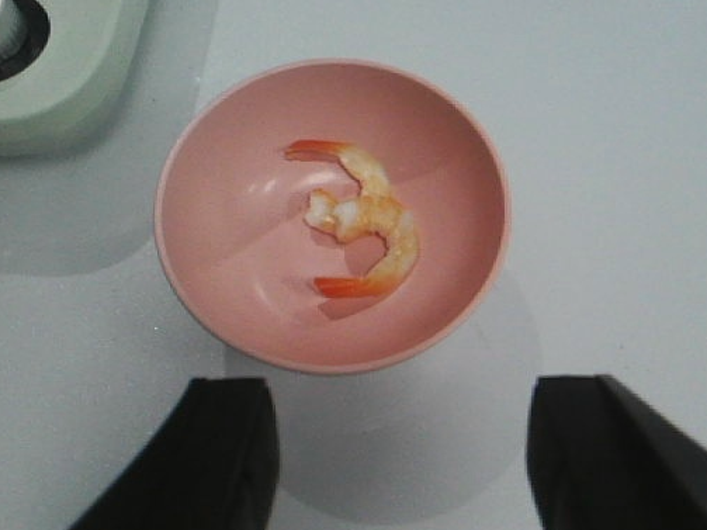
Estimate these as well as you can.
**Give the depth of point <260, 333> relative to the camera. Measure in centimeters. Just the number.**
28.7

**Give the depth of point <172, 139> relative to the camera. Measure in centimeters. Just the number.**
35.0

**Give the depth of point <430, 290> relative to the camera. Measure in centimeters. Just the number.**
29.7

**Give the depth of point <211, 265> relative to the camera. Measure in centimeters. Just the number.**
29.3

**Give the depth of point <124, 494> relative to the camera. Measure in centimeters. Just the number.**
8.8

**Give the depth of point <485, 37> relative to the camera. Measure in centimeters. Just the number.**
37.9

